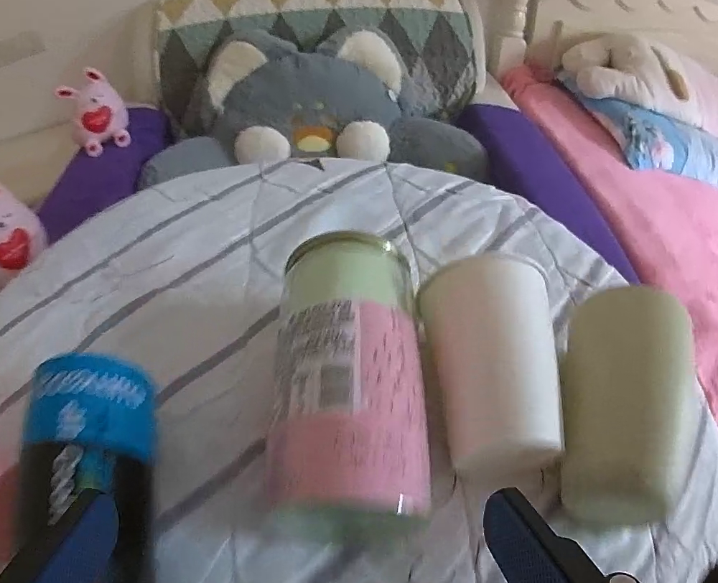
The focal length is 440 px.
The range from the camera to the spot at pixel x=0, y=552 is 0.115 m.
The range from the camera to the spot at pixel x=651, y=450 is 0.146 m.
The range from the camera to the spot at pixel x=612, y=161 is 0.751 m.
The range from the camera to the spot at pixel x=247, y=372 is 0.228 m.
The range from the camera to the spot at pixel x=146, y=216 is 0.318 m.
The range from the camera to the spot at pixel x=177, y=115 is 0.844 m.
